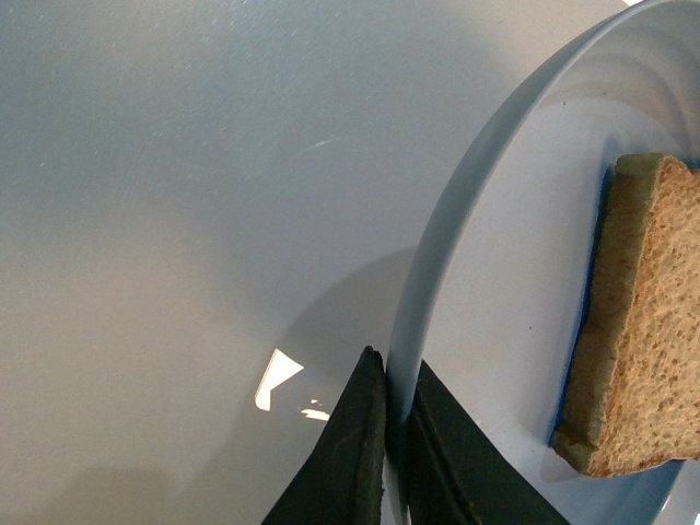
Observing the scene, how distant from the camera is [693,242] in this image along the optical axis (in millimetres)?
148

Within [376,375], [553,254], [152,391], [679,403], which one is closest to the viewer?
[376,375]

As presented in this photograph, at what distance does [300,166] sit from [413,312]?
0.441 feet

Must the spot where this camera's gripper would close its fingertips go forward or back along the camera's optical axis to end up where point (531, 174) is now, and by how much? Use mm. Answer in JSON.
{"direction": "forward", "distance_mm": 23}

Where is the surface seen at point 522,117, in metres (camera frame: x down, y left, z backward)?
(-0.029, -0.034, -0.084)

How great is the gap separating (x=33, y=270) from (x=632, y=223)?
0.218 m

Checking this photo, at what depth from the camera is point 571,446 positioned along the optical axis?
0.153 m

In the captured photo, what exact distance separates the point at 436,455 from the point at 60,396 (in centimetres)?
17.0

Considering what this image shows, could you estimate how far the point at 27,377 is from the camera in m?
0.171

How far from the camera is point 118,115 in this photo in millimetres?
175

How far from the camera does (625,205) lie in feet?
0.475

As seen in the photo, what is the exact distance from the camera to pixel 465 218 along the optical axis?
0.267 ft

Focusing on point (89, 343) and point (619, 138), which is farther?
point (89, 343)

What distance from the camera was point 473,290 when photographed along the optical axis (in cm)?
12.0

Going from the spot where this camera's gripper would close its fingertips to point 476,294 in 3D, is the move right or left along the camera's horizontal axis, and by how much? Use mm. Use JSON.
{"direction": "right", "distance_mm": 26}

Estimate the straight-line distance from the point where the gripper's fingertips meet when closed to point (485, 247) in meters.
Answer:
0.043

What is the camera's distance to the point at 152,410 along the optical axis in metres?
0.188

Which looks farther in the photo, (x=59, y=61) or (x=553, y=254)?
(x=59, y=61)

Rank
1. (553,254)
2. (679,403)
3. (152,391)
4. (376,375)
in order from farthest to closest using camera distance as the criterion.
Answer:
(152,391) > (679,403) > (553,254) > (376,375)

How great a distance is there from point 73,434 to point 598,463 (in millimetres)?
202

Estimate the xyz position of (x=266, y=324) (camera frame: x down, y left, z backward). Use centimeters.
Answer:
(2.6, 3.8, -20.2)

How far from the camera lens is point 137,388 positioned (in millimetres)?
185

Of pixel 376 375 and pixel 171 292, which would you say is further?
pixel 171 292

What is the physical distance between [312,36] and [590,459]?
20.7 cm

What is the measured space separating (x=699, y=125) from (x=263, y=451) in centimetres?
22.0

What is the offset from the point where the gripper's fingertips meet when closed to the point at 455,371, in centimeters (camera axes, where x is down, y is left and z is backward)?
(0.7, -2.1, -2.1)

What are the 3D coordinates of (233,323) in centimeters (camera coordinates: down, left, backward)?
(2.4, 5.2, -19.7)
